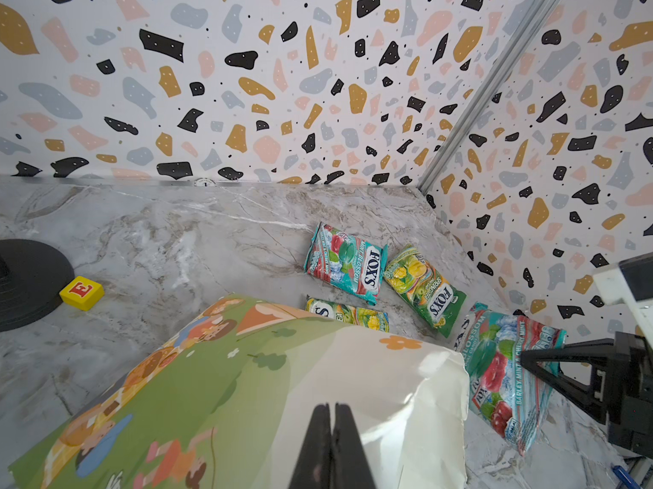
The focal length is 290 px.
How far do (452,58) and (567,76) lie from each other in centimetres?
23.3

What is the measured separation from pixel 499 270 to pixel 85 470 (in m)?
0.809

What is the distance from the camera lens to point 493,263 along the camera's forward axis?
0.731 meters

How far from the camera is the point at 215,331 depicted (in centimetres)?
22.8

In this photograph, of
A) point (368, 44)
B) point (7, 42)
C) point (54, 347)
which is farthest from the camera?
point (368, 44)

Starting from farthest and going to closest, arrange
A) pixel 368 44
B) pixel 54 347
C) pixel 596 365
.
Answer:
pixel 368 44 > pixel 54 347 > pixel 596 365

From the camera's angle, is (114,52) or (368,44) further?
(368,44)

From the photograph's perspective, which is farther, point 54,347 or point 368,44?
point 368,44

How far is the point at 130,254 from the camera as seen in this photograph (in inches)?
16.67

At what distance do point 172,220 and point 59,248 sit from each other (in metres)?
0.142

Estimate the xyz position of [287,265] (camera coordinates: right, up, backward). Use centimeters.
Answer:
(-6.7, -3.7, -50.3)

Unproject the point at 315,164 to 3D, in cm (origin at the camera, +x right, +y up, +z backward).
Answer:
(-2.4, 17.2, -68.0)

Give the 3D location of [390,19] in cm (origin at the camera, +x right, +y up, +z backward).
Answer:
(11.3, 36.6, -51.9)

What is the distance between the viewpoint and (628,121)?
1.692 ft

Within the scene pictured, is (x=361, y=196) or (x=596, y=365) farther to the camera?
(x=361, y=196)

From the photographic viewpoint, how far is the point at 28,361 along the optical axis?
0.309 metres

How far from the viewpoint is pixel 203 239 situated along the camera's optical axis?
0.481 m

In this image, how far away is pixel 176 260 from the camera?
0.442 meters

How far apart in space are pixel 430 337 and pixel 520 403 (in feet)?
0.736

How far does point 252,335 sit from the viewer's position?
0.642 ft

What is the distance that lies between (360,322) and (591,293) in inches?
19.90

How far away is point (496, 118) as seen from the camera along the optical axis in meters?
0.707

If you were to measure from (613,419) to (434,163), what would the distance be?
2.337 ft
